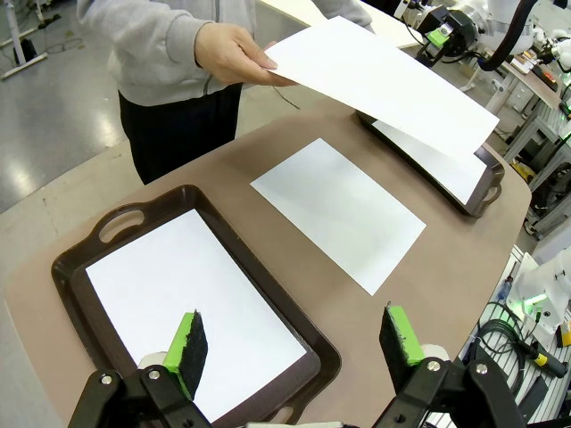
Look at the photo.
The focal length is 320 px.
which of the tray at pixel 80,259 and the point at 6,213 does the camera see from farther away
The point at 6,213.
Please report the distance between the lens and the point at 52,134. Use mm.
1675 mm.
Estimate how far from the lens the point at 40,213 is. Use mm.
1379 mm.
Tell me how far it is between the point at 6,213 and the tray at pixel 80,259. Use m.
1.527 m.
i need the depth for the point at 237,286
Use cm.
47.6 cm.
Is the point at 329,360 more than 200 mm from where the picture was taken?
Yes.
